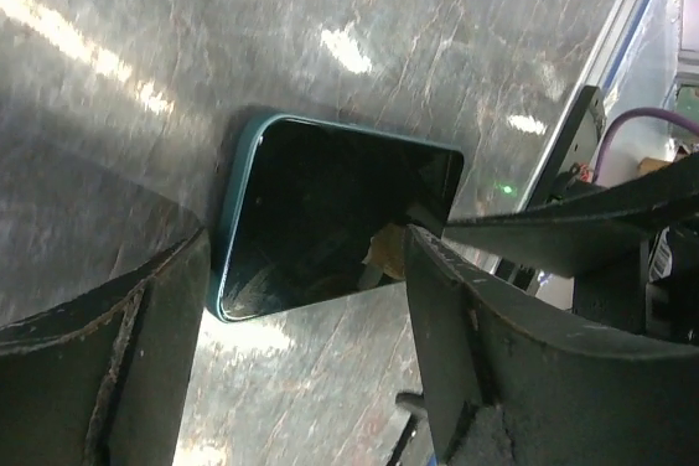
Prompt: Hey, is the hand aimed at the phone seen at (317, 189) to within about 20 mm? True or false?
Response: True.

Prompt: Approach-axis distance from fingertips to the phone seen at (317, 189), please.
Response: 0.023 m.

